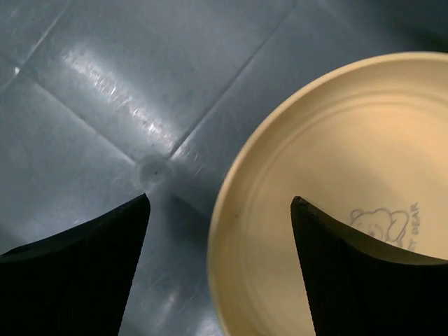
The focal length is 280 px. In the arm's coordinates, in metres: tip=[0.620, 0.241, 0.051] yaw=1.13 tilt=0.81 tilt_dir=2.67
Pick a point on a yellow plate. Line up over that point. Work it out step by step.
Yellow plate: at (336, 211)
Spot straight below the gripper: (219, 201)
Offset right in the image ~ 0.069 m
Offset up in the image ~ -0.008 m
Image right, in the arm's axes = (cos(yaw), sin(yaw)) = (cos(1.13), sin(1.13)) = (0.427, 0.904)
Image up, in the arm's axes = (-sin(yaw), cos(yaw)) = (-0.904, 0.427)
Move = offset right * image right + offset up * image up = 0.069 * (0.427, 0.904) + (-0.008) * (-0.904, 0.427) = (0.037, 0.059) m
New position = tip + move = (0.620, 0.241) + (0.037, 0.059) = (0.657, 0.300) m
Length of the move = sqrt(0.037**2 + 0.059**2) = 0.070 m
Lined up to begin with (within 0.02 m)? 0.070 >= 0.02, so no
